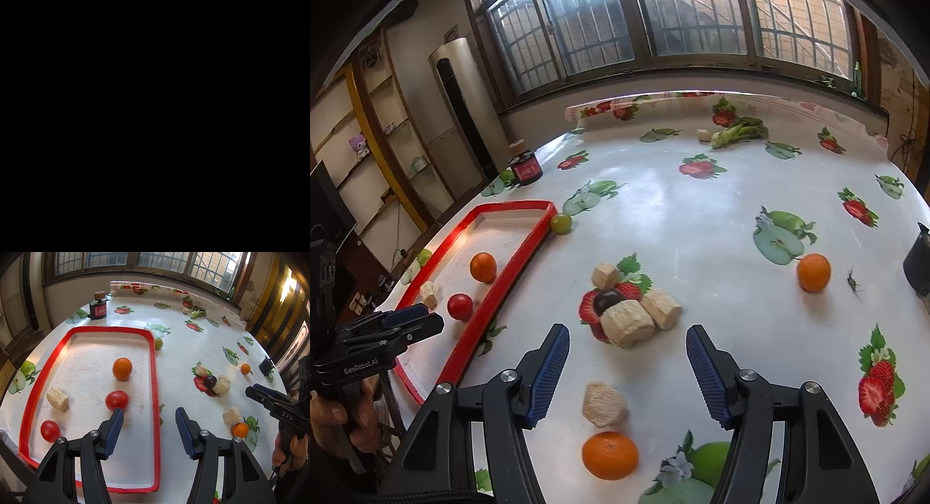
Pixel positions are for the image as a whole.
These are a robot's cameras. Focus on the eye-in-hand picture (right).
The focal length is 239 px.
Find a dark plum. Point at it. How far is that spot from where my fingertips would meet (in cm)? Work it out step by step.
Where the fingertips would meet: at (628, 332), depth ≈ 12.9 cm
Dark plum: at (609, 300), depth ≈ 19.0 cm
Ahead = object depth − fingertip depth = 19.0 − 12.9 = 6.1 cm
Right of the fingertips ≈ -1.5 cm
Down from the fingertips ≈ -0.9 cm
Distance = √(ahead² + right² + down²) = √(6.1² + (-1.5)² + (-0.9)²) = 6.3 cm
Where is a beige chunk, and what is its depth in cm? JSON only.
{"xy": [604, 403], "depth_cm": 13.0}
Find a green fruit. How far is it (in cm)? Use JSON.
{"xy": [561, 224], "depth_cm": 28.7}
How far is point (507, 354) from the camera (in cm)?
19.8
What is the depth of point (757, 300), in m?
0.182
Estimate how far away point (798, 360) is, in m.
0.139
